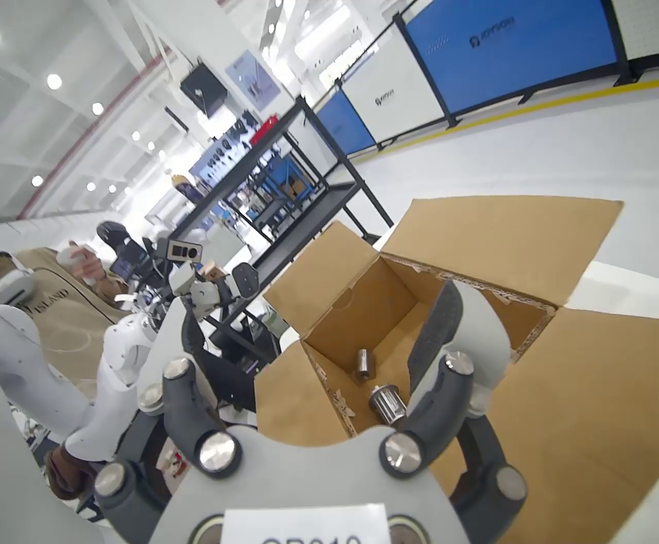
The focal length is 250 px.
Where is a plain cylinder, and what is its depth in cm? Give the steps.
Position in the image: (363, 362)
Opposite edges: (366, 349), (366, 379)
Span in the image = 379 - 349 = 30 px
Physical span ≈ 5.8 cm
Distance = focal length * physical span / span in the image = 250 * 5.8 / 30 = 48.3 cm
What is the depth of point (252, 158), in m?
0.843
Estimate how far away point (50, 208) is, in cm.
400.3
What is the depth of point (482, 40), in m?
1.772
